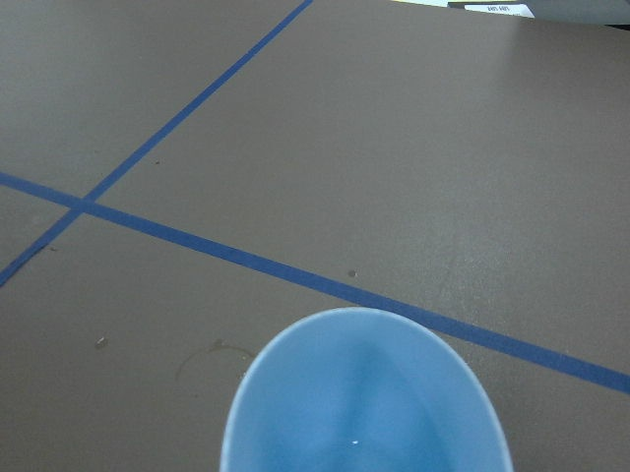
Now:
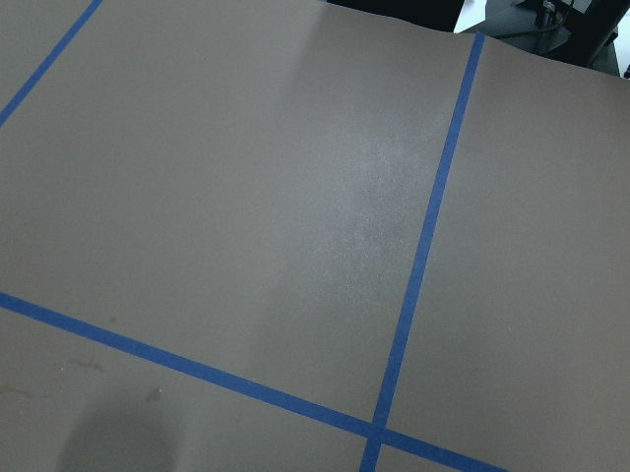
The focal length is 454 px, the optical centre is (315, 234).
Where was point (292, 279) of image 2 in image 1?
[575, 240]
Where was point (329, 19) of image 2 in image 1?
[525, 27]
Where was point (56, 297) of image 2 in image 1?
[277, 247]
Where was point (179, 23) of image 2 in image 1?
[372, 31]
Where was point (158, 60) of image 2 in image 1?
[357, 55]
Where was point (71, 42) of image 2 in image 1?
[267, 44]
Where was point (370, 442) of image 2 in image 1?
out of view
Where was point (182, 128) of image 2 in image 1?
[394, 104]
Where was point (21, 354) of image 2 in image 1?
[238, 305]
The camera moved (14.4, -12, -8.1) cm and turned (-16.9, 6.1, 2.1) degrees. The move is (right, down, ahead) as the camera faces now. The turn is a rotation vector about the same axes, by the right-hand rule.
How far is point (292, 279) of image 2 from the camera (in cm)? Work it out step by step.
In image 1: (575, 240)
Lens distortion: small
Without the rotation = (575, 240) rotated by (16.9, -6.1, -2.1) degrees = (521, 97)
Shift in x = 521 − 292 = 229 px
Pixels from centre = 521 − 315 = 206 px
Depth = (focal length × move right − pixels from centre × move ahead) / shift = (454 × 14.4 − 206 × (-8.1)) / 229 = (6537.6 − (-1668.6)) / 229 = 8206.2 / 229 = 35.8 cm
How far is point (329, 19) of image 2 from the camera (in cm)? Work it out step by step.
In image 1: (525, 27)
Lens distortion: small
Without the rotation = (525, 27) rotated by (16.9, -6.1, -2.1) degrees = (494, -159)
Shift in y = -159 − 19 = -178 px
Pixels from centre = -159 − 234 = -393 px
Depth = (focal length × move down − pixels from centre × move ahead) / shift = (454 × (-12) − (-393) × (-8.1)) / (-178) = (-5448 − 3183.3) / (-178) = -8631.3 / (-178) = 48.5 cm
